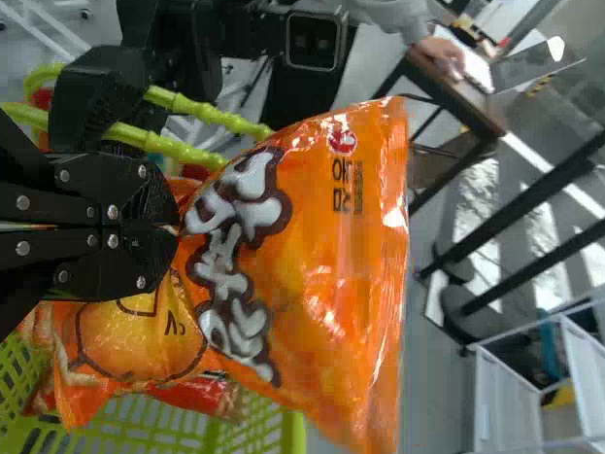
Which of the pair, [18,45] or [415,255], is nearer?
[18,45]

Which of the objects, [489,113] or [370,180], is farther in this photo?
[489,113]

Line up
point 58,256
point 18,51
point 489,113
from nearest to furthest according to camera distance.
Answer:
point 58,256 → point 489,113 → point 18,51

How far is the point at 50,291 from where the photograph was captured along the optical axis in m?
0.111

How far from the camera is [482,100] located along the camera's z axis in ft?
3.427

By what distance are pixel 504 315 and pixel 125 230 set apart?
248.3cm

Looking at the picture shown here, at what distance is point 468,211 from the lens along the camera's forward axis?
283.6 cm

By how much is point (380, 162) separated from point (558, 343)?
2.318 meters

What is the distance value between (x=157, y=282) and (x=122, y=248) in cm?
2.7

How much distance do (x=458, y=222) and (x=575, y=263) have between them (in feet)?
4.745

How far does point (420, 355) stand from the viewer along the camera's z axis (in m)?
1.711

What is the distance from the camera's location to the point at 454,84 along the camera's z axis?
3.304 feet

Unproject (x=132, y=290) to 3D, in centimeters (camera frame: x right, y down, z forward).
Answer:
(-6.3, 2.4, 14.3)

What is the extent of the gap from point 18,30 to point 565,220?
456.8 centimetres

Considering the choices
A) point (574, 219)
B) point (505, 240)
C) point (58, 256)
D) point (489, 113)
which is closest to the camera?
point (58, 256)

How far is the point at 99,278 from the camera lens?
4.98 inches

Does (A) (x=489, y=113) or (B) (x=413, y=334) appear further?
(B) (x=413, y=334)

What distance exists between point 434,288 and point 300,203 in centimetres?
205.3

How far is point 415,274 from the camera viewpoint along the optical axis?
2055 millimetres

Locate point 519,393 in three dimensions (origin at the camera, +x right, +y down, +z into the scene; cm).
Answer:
(99.4, 76.5, 173.3)

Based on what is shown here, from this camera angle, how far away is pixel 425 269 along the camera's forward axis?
6.643 feet

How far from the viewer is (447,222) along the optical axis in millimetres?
2573

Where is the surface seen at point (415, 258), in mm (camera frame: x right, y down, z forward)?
(634, 175, 2149)
